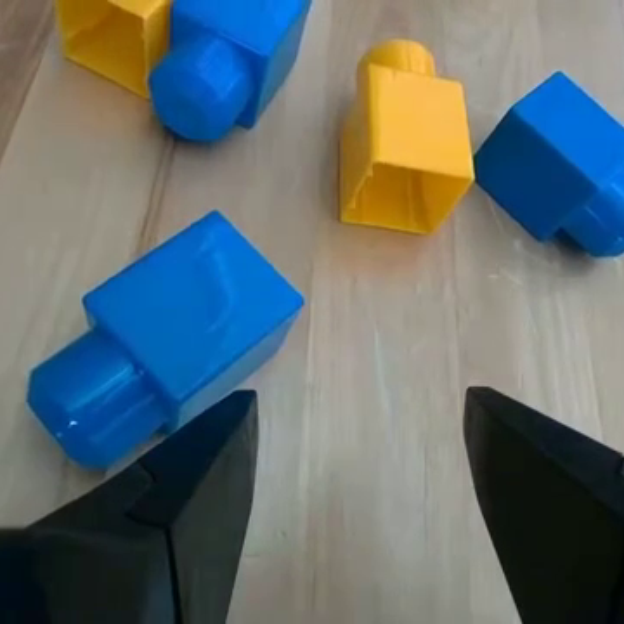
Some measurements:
The span of the yellow brick seen at [406, 139] along its longest direction is 2.3 inches.
The breadth of the yellow brick seen at [406, 139] is about 1.6 inches.
Seen from the camera, the blue brick seen at [182, 330] lies at a depth of 4.7 inches.
The blue brick seen at [182, 330] lies at a distance from the yellow brick seen at [406, 139] of about 3.3 inches.
